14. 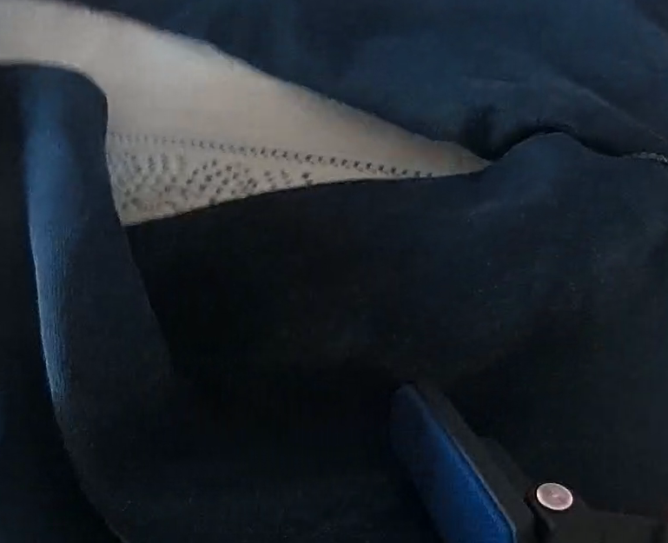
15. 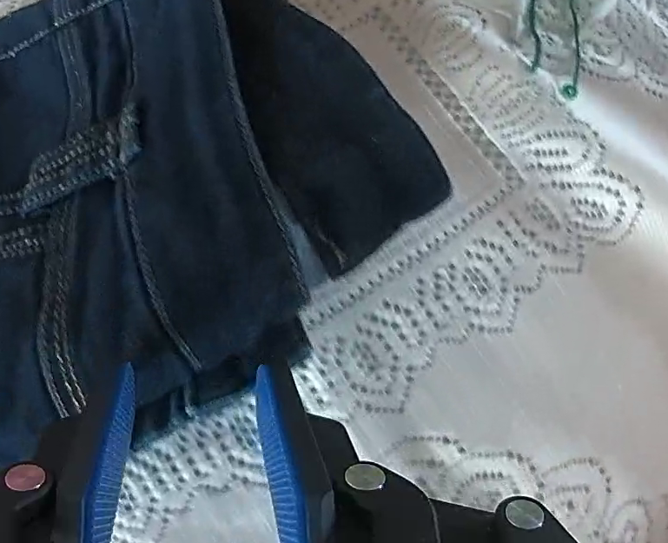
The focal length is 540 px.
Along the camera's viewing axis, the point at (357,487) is 0.08m out.
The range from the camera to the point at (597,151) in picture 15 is 0.18m.
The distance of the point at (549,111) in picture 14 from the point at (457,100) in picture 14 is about 0.03m.
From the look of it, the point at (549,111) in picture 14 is 0.15m from the camera.
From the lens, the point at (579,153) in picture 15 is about 0.18m away.
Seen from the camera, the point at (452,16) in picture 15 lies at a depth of 0.19m.
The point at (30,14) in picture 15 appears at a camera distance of 0.18m.
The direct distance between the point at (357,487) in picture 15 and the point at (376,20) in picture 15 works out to 0.17m.
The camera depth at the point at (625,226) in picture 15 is 0.18m.
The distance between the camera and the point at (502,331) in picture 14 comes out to 0.12m.
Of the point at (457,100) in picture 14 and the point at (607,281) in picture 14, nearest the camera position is the point at (607,281) in picture 14.
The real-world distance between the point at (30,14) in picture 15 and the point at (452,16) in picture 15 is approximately 0.18m.
